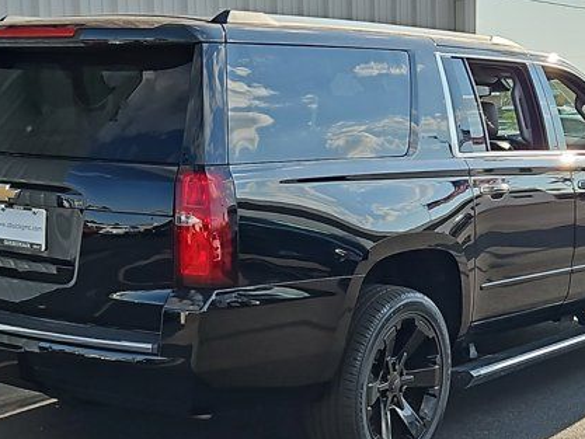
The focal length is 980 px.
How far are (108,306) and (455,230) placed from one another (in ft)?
5.68

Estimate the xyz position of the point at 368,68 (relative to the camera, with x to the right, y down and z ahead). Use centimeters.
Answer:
(33, -67, 431)

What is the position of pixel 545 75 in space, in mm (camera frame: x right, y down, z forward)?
(1428, -817, 5530)

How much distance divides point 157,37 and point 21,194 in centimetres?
79

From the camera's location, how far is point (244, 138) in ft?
11.9

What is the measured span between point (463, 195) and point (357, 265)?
2.87ft

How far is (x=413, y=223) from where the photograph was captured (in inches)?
167

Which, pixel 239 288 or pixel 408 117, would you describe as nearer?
pixel 239 288

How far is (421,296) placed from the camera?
14.4 feet

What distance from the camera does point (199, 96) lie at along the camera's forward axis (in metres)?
3.54

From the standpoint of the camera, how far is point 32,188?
3.69 meters

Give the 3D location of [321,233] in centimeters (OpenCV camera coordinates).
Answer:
(12, 6, 382)

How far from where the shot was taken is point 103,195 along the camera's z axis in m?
3.54

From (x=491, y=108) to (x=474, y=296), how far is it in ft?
3.36

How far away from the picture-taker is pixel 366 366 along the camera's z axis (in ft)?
13.4

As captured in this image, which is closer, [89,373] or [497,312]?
[89,373]

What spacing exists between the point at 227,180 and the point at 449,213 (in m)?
1.37

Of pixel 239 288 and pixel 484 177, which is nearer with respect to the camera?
pixel 239 288

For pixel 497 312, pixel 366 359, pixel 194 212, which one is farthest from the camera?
pixel 497 312

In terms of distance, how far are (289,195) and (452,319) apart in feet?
4.73

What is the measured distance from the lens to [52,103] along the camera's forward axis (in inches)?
153

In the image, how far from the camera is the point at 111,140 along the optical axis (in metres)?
3.65

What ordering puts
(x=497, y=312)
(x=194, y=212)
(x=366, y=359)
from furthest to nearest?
(x=497, y=312), (x=366, y=359), (x=194, y=212)
